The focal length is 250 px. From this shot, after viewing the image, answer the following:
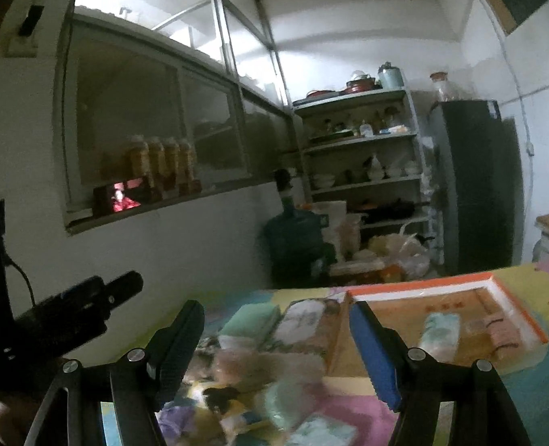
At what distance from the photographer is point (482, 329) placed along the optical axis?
24.4 centimetres

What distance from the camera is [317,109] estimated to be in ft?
6.667

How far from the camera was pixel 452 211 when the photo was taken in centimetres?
162.2

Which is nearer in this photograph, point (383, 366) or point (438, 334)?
point (383, 366)

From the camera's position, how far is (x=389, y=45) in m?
1.826

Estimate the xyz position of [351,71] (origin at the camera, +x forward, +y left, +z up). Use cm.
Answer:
(203.2, -73.8, 150.0)

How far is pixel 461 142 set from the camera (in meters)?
1.383

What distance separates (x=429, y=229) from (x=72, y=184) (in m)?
2.244

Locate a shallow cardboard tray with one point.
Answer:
(514, 305)

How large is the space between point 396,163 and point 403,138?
0.875ft

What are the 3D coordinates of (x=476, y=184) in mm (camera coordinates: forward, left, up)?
(1410, -1516, 320)

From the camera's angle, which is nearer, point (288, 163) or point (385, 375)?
point (385, 375)

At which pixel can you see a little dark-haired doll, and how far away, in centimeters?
(224, 400), 22.7 centimeters

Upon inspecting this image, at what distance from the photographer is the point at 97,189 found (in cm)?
46.3

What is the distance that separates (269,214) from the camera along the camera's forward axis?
1.270 metres

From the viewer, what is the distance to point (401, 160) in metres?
1.833

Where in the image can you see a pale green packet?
(439,331)

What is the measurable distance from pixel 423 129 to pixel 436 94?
38.6cm

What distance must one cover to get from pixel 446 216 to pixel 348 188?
0.933 metres

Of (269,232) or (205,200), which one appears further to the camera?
(269,232)
